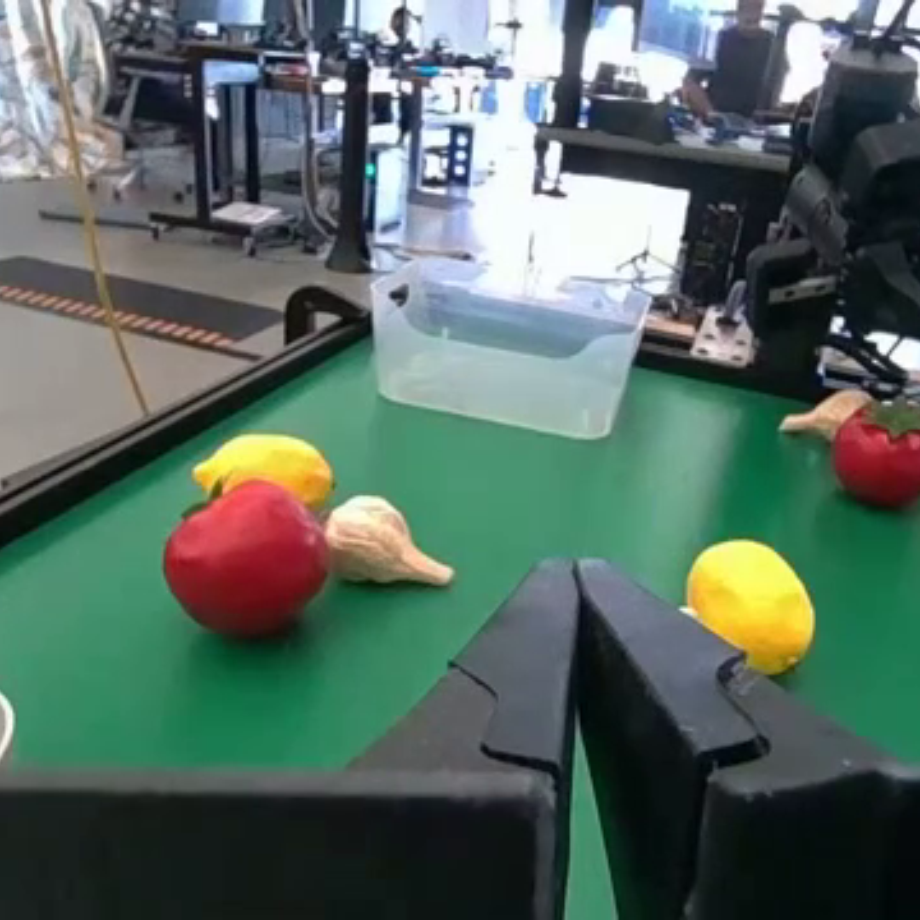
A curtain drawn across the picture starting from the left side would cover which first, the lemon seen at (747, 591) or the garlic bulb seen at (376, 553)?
The garlic bulb.
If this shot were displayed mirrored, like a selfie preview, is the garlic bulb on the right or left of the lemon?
Right.
